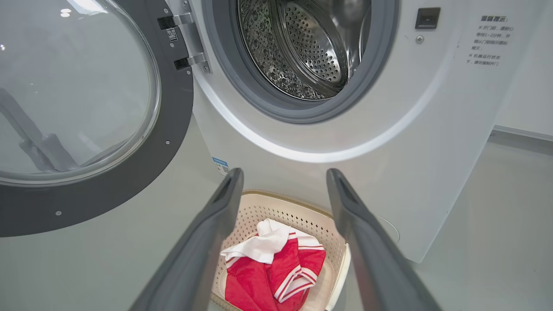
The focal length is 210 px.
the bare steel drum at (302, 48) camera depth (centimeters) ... 66.6
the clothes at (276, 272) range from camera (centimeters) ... 37.1
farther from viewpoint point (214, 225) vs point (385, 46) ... point (385, 46)
